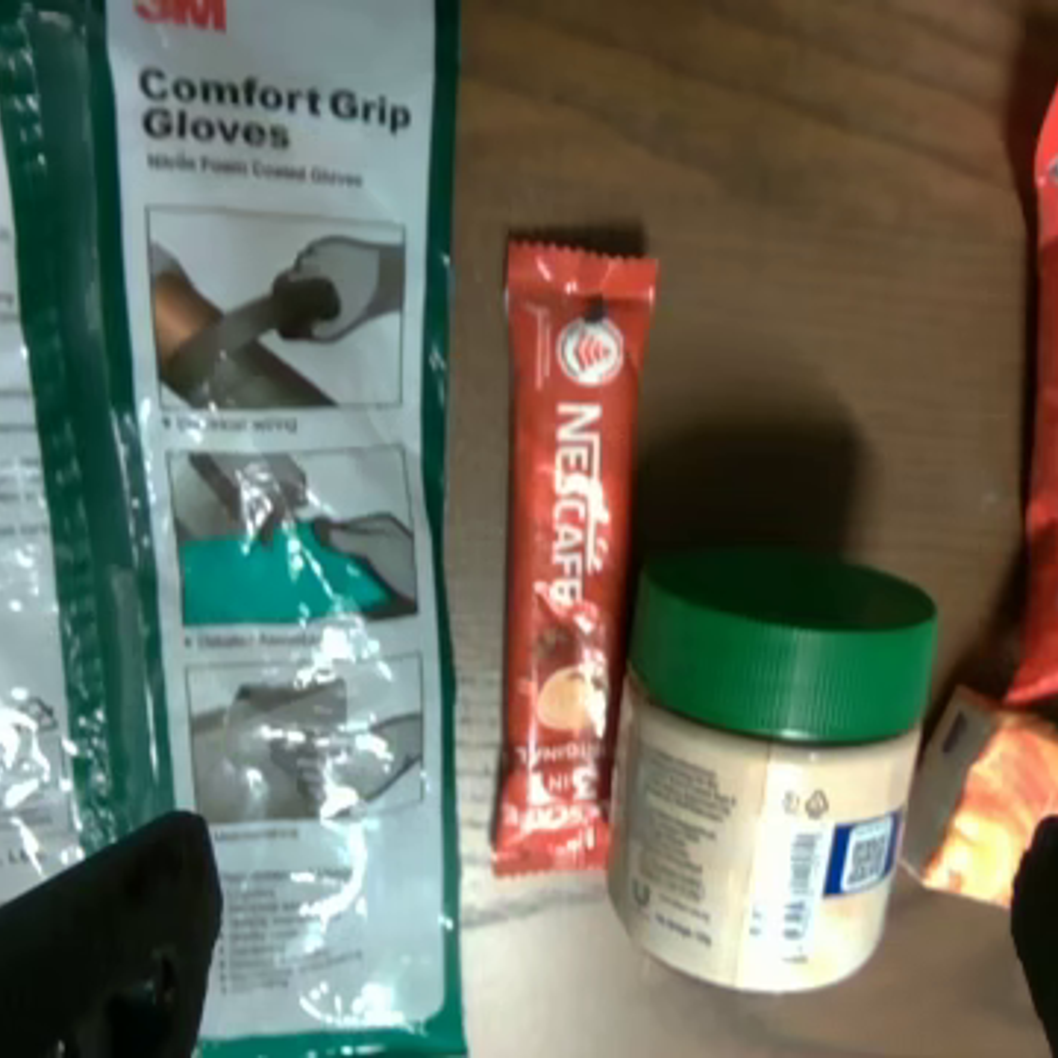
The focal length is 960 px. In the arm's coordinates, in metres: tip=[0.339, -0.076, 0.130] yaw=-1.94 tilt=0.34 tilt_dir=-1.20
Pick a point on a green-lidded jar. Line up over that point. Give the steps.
Green-lidded jar: pixel (783, 648)
Going straight down, the gripper lands at: (457, 540)
Error right in the image ≈ 0.055 m
Error up in the image ≈ -0.009 m
Image right, in the arm's axes = (cos(yaw), sin(yaw)) = (cos(-1.94), sin(-1.94)) = (-0.361, -0.933)
Image up, in the arm's axes = (-sin(yaw), cos(yaw)) = (0.933, -0.361)
Move = error right × image right + error up × image up = 0.055 × (-0.361, -0.933) + (-0.009) × (0.933, -0.361) = (-0.028, -0.048) m
Target = tip + move = (0.339, -0.076) + (-0.028, -0.048) = (0.311, -0.124) m
Distance to move = √((-0.028)² + (-0.048)²) = 0.056 m
Lined up before moving (within 0.02 m)? 0.056 ≥ 0.02, so no
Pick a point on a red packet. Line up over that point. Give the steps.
Red packet: pixel (580, 295)
Going straight down, the gripper lands at: (457, 540)
Error right in the image ≈ 0.027 m
Error up in the image ≈ 0.057 m
Image right, in the arm's axes = (cos(yaw), sin(yaw)) = (cos(-1.94), sin(-1.94)) = (-0.361, -0.933)
Image up, in the arm's axes = (-sin(yaw), cos(yaw)) = (0.933, -0.361)
Move = error right × image right + error up × image up = 0.027 × (-0.361, -0.933) + 0.057 × (0.933, -0.361) = (0.043, -0.046) m
Target = tip + move = (0.339, -0.076) + (0.043, -0.046) = (0.382, -0.122) m
Distance to move = √(0.043² + (-0.046)²) = 0.063 m
Lined up before moving (within 0.02 m)? 0.063 ≥ 0.02, so no
